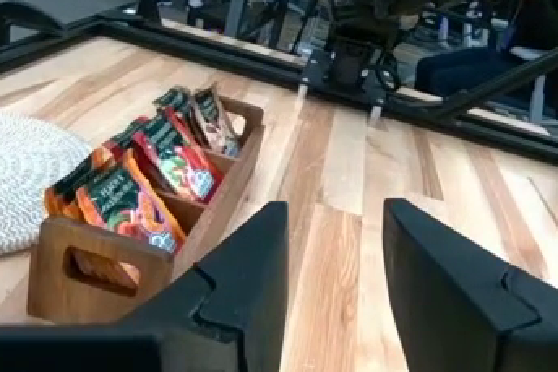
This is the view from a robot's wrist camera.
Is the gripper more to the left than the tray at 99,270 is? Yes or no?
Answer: no
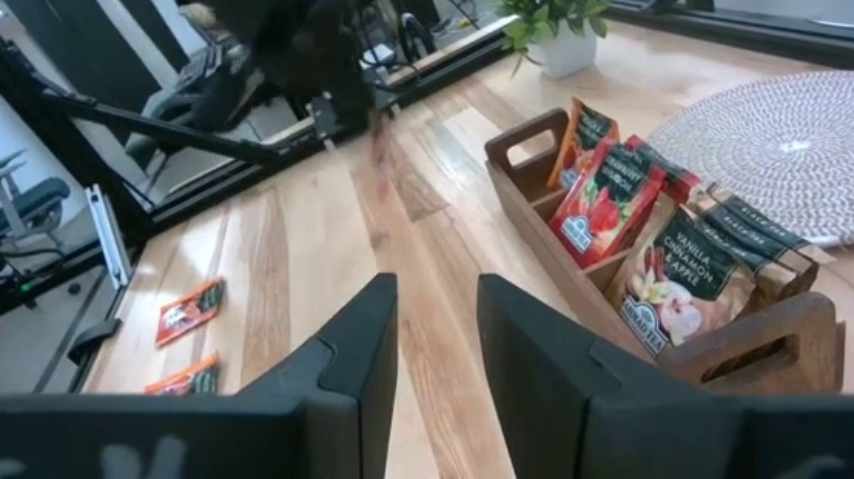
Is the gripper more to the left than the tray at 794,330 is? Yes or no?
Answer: yes
